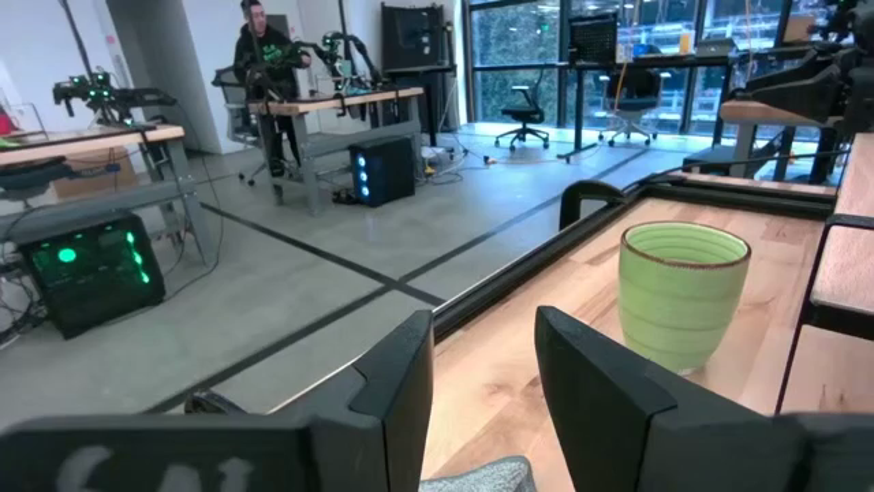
<question>Where does the green mug at (702, 279) sit laterally compared with the fingertips?</question>
<answer>Right: 16.7 cm.</answer>
